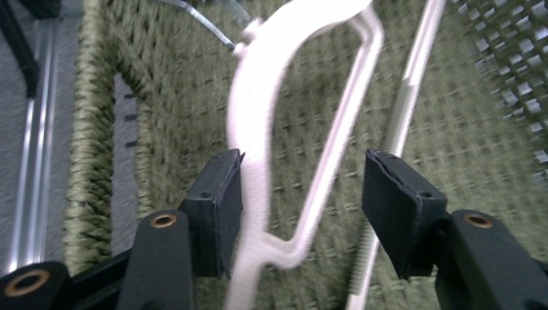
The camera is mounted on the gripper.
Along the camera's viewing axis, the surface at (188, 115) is 21 cm out.
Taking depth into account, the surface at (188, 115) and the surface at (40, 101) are 110 cm apart.
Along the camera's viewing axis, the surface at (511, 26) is 20 cm out.
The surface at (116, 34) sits 11 cm from the camera.
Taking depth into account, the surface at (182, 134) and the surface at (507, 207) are 23 cm apart.
